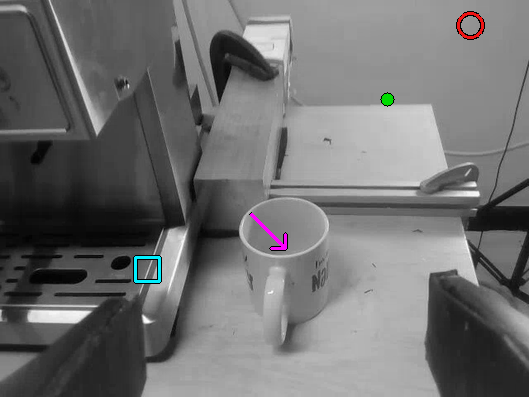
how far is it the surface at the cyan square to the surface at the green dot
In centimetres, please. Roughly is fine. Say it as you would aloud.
ninety-seven centimetres

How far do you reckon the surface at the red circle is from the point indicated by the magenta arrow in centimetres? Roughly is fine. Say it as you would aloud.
eighty-nine centimetres

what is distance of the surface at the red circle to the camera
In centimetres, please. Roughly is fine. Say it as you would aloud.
one hundred fifteen centimetres

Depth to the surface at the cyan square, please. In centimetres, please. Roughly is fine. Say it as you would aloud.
forty-eight centimetres

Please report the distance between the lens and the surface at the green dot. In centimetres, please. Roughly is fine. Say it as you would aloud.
one hundred twenty-nine centimetres

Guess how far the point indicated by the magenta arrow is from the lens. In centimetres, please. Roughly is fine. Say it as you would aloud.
fifty-one centimetres

